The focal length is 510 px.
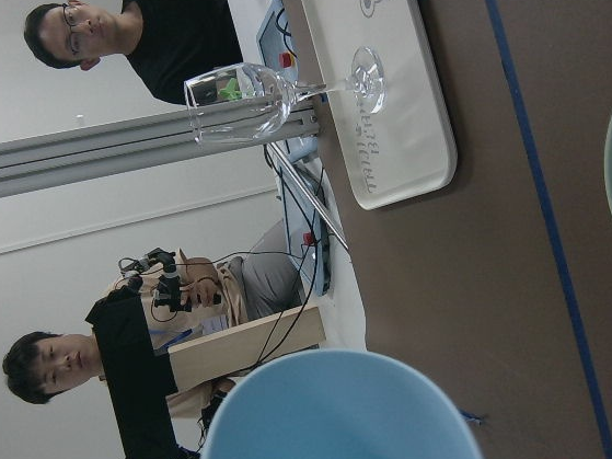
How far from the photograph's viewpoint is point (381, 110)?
54.7 cm

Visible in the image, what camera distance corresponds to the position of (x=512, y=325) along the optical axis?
432 mm

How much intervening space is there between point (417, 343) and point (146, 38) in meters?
1.343

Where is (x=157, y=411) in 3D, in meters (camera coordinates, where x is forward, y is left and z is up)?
(1.209, 0.355, -0.434)

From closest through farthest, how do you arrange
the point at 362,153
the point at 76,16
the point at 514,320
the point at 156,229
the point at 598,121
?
the point at 598,121 < the point at 514,320 < the point at 362,153 < the point at 76,16 < the point at 156,229

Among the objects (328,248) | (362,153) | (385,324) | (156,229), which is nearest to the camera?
(362,153)

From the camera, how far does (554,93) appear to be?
333 mm

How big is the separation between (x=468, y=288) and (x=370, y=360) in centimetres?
30.4

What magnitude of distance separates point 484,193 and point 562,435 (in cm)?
20.4

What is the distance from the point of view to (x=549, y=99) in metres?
0.338

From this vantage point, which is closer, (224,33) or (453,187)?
(453,187)

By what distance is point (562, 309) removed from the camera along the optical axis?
0.375 m

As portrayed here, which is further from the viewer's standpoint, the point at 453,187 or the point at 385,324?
the point at 385,324

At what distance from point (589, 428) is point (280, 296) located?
126.7 centimetres

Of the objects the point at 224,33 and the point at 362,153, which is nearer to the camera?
the point at 362,153

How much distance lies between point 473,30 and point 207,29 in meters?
1.330

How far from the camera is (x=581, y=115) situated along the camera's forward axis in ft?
1.044

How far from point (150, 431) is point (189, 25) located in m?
1.152

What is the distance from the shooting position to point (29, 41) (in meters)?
1.497

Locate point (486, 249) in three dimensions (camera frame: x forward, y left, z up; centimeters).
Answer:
(44.0, -15.5, -1.7)

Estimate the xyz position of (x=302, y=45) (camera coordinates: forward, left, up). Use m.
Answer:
(0.709, 0.005, 0.256)

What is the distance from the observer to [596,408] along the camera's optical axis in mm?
367

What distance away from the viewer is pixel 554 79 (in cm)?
33.0
